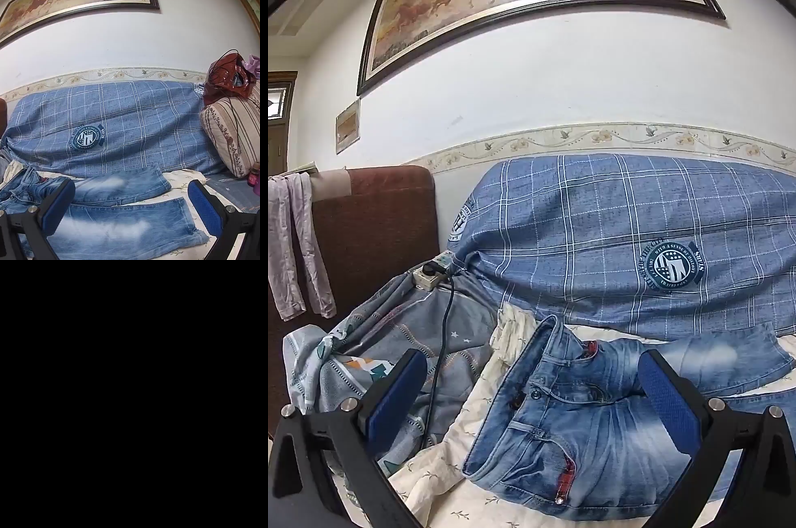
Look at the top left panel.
The camera sees the big blue plaid pillow near [106, 127] at a depth of 0.582 m.
A straight line from the legs near [119, 229] to the striped cushion near [243, 129] would be 0.500 m long.
The camera depth at the striped cushion near [243, 129] is 0.366 m.
In camera coordinates, the spot at pixel [39, 144] has a depth of 0.523 m.
Between the spot at pixel [104, 159] and the legs near [119, 229], the one closer to the camera is the legs near [119, 229].
In the depth comparison of the spot at pixel [99, 171] and the spot at pixel [72, 114], the closer one is the spot at pixel [99, 171].
Taking depth into account, the spot at pixel [39, 144] and the big blue plaid pillow near [106, 127] are 0.327 m apart.
The distance between the lens and the spot at pixel [158, 146] is 0.554 m.
